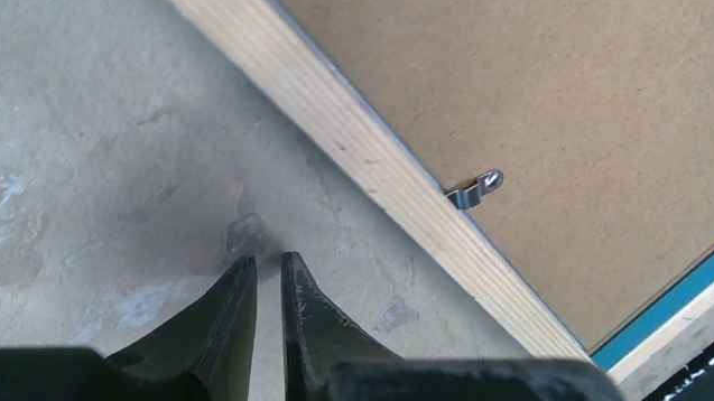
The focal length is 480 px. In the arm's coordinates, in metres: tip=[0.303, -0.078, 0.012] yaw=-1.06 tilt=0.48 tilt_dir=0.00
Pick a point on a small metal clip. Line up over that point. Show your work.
Small metal clip: at (467, 194)
Going straight down, the gripper lands at: (268, 257)
Gap right in the image: about 0.059 m
Gap up in the image: about 0.021 m
Image right, in the arm's axes = (cos(yaw), sin(yaw)) = (cos(-1.06), sin(-1.06)) = (0.489, -0.872)
Image up, in the arm's axes = (-sin(yaw), cos(yaw)) = (0.872, 0.489)
Move = gap right * image right + gap up * image up = 0.059 * (0.489, -0.872) + 0.021 * (0.872, 0.489) = (0.047, -0.041) m
Target = tip + move = (0.303, -0.078) + (0.047, -0.041) = (0.350, -0.119) m
Length of the move = sqrt(0.047^2 + (-0.041)^2) = 0.062 m
Lined up already (within 0.02 m)? 0.062 >= 0.02, so no
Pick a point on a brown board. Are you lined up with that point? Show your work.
Brown board: at (544, 34)
Going straight down, the gripper lands at: (268, 257)
Gap right in the image: about 0.072 m
Gap up in the image: about 0.067 m
Image right, in the arm's axes = (cos(yaw), sin(yaw)) = (cos(-1.06), sin(-1.06)) = (0.489, -0.872)
Image up, in the arm's axes = (-sin(yaw), cos(yaw)) = (0.872, 0.489)
Move = gap right * image right + gap up * image up = 0.072 * (0.489, -0.872) + 0.067 * (0.872, 0.489) = (0.094, -0.030) m
Target = tip + move = (0.303, -0.078) + (0.094, -0.030) = (0.397, -0.108) m
Length of the move = sqrt(0.094^2 + (-0.030)^2) = 0.099 m
Lined up (within 0.02 m)? 0.099 >= 0.02, so no
